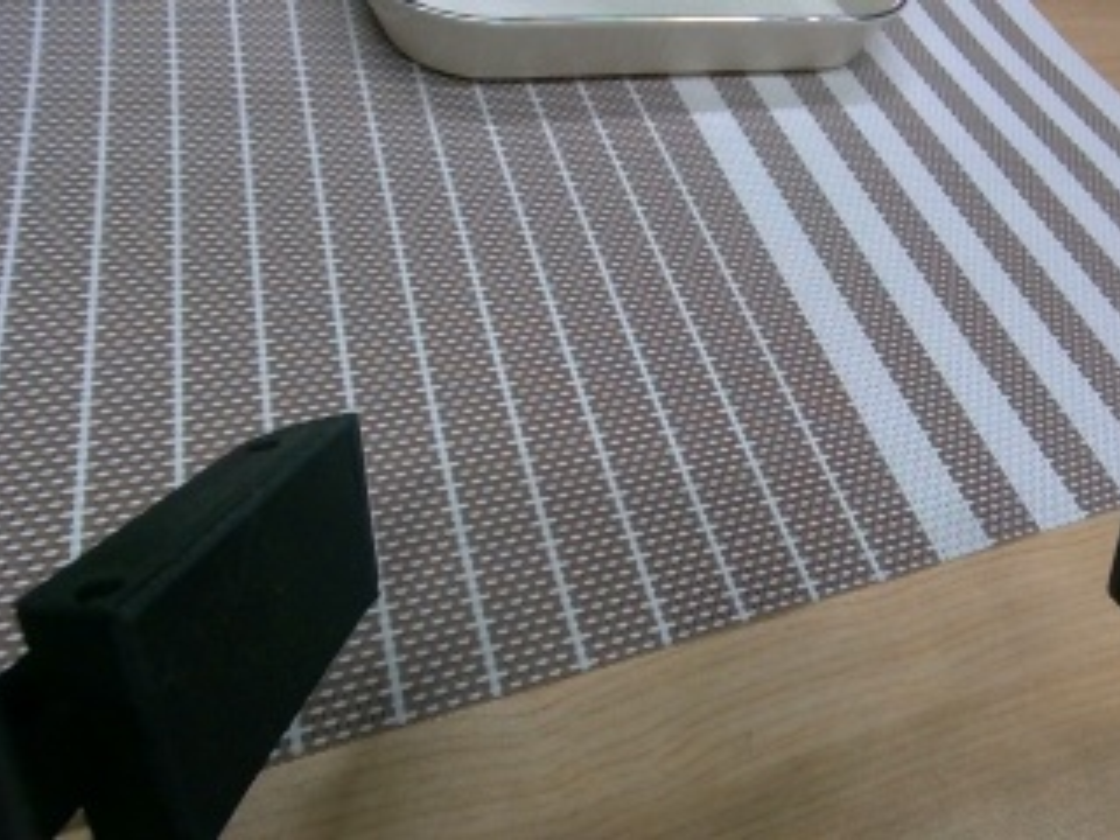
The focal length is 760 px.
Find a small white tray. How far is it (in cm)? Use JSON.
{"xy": [484, 40], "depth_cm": 17.1}
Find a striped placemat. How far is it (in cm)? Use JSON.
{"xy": [757, 334], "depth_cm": 15.3}
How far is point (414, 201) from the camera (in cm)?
15.7
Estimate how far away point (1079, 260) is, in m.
0.188
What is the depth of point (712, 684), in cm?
11.2
